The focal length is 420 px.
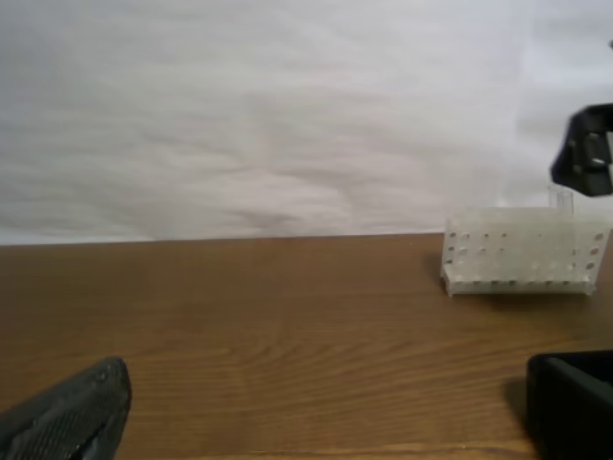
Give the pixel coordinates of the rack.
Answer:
[522,253]

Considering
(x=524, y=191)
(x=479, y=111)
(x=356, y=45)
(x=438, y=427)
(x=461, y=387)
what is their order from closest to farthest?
(x=438, y=427) < (x=461, y=387) < (x=356, y=45) < (x=479, y=111) < (x=524, y=191)

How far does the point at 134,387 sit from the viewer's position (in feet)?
1.278

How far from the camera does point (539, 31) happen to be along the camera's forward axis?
540mm

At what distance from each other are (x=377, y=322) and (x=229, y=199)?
12.29 inches

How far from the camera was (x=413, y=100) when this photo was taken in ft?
1.899

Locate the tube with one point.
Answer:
[557,196]

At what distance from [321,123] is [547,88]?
0.327 m

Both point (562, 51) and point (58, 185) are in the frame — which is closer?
point (562, 51)

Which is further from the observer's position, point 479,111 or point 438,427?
point 479,111

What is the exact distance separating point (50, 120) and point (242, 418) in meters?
0.504

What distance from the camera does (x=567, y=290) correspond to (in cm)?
48.7

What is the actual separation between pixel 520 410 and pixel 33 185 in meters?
0.702

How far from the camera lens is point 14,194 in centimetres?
65.1

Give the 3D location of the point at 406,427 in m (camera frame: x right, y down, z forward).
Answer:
(0.082, 0.161, 0.333)

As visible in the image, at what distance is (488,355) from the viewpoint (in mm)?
402

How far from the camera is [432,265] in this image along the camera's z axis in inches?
22.47

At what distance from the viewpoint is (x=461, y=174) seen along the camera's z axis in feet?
2.039

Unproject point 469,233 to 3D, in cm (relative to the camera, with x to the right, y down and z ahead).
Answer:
(18.7, 0.4, 46.5)
